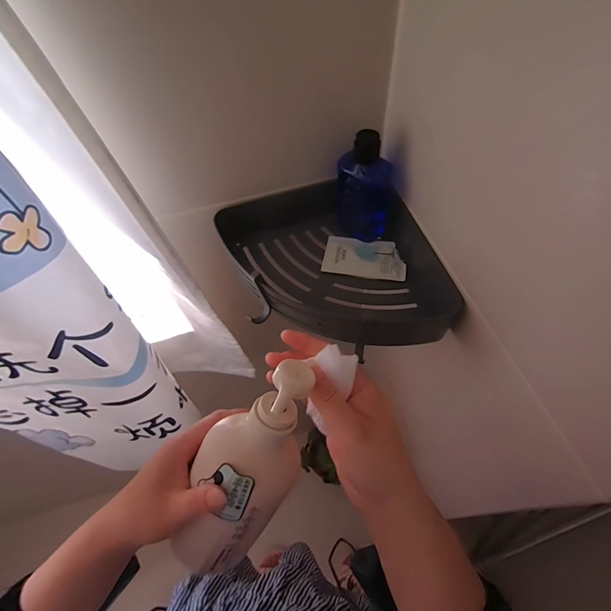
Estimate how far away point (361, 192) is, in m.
0.382
